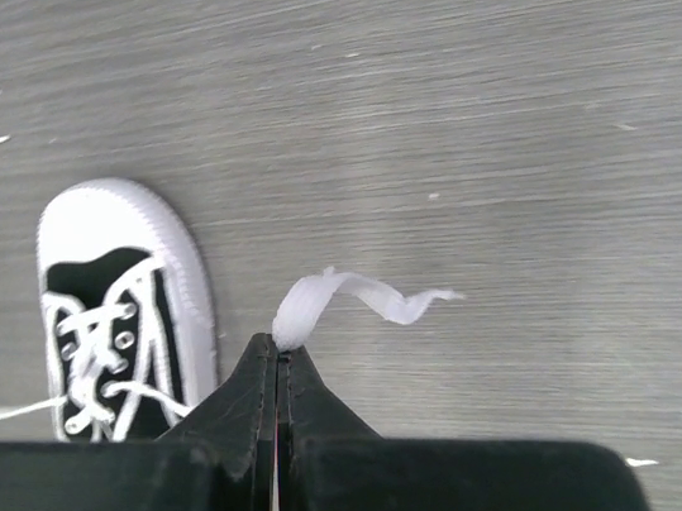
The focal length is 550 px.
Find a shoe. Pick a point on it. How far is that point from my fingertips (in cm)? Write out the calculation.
Where the fingertips would meet: pixel (277, 348), depth ~ 14.9 cm
Shoe: pixel (123, 281), depth ~ 30.1 cm
Forward = object depth - fingertip depth = 30.1 - 14.9 = 15.2 cm
Right of the fingertips ~ -8.8 cm
Down from the fingertips ~ -2.0 cm
Total distance = sqrt(forward**2 + right**2 + down**2) = sqrt(15.2**2 + (-8.8)**2 + (-2.0)**2) = 17.7 cm
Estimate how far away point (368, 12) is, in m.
0.299
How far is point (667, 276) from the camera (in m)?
0.261
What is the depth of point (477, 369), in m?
0.289
